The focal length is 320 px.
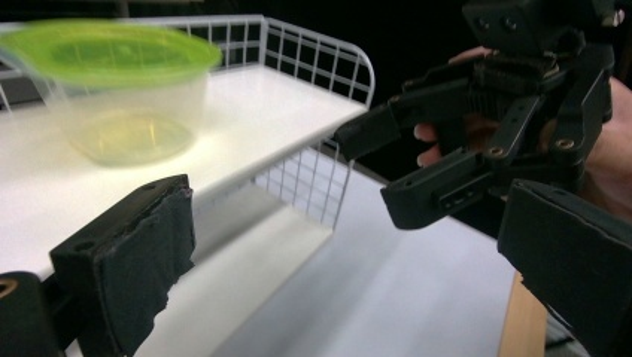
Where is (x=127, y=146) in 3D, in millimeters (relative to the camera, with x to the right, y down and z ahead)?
(-109, -19, 186)

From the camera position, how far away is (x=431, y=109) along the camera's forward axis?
202 mm

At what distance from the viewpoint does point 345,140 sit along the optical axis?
0.212 m

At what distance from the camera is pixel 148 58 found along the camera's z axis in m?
0.220

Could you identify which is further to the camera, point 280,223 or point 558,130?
point 280,223

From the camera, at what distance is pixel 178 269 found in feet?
0.269

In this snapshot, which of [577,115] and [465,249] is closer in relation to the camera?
[577,115]

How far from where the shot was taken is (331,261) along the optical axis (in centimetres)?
42.4

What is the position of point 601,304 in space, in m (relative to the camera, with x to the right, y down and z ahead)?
(0.055, 0.024, 0.062)

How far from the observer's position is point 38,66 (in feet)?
0.493

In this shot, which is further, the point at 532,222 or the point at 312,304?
the point at 312,304

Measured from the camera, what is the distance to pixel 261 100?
1.030 feet

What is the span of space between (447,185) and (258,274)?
0.287 m

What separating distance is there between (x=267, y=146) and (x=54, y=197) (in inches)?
5.09

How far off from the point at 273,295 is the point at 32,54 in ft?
0.977

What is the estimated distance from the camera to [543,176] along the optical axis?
0.126m

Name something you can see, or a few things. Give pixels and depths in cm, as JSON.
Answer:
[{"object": "tub", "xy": [122, 89], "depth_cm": 16.1}]

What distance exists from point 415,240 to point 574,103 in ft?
1.227
